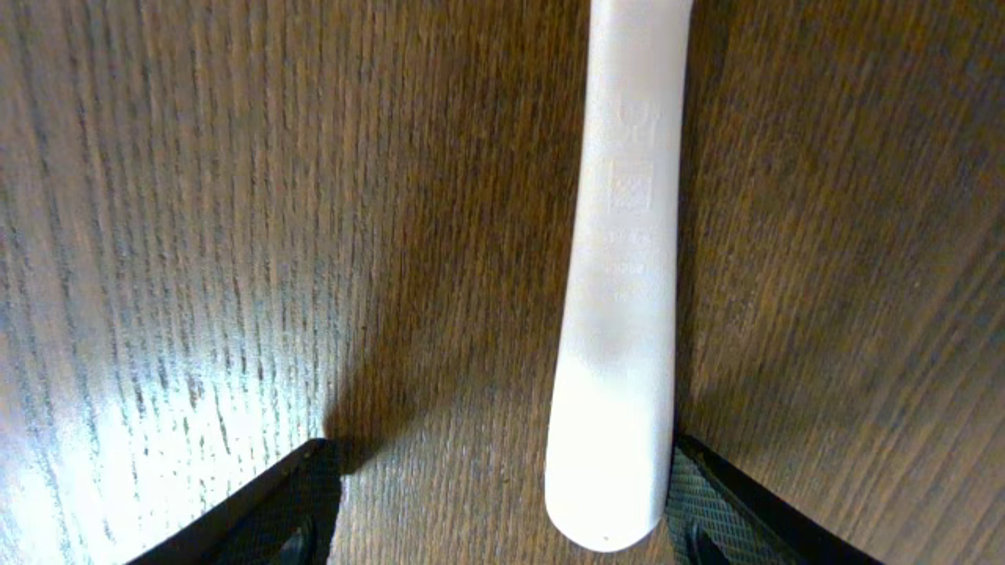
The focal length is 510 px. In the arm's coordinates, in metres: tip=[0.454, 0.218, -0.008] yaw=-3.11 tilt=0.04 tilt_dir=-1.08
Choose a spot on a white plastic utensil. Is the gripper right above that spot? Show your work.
White plastic utensil: pixel (613, 400)
Spot straight below the gripper: (498, 457)
Gap right in the image ≈ 0.019 m
Gap up in the image ≈ 0.017 m
Image right, in the arm's axes = (cos(yaw), sin(yaw)) = (cos(-3.11), sin(-3.11)) = (-1.000, -0.032)
Image up, in the arm's axes = (-sin(yaw), cos(yaw)) = (0.032, -1.000)
Move = gap right * image right + gap up * image up = 0.019 * (-1.000, -0.032) + 0.017 * (0.032, -1.000) = (-0.018, -0.018) m
New position = tip + move = (0.454, 0.218) + (-0.018, -0.018) = (0.436, 0.200) m
Length of the move = sqrt((-0.018)^2 + (-0.018)^2) = 0.025 m
Lined up (within 0.02 m)? 0.025 >= 0.02, so no
